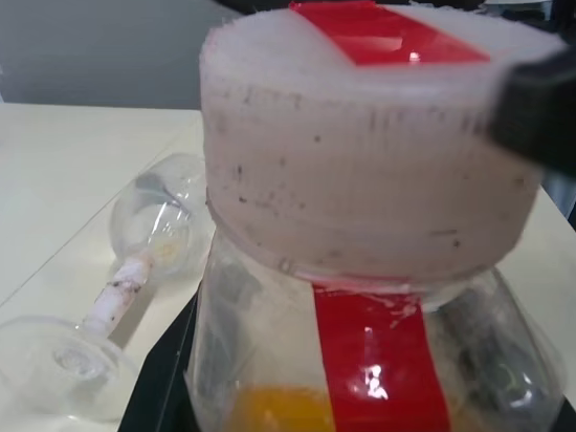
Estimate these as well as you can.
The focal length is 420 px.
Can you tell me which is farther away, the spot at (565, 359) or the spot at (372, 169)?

The spot at (565, 359)

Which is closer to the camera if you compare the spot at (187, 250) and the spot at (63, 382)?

The spot at (63, 382)

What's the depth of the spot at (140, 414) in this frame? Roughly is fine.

59 millimeters

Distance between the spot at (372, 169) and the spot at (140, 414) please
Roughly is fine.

49 millimeters

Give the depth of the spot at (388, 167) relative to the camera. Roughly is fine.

62 millimeters

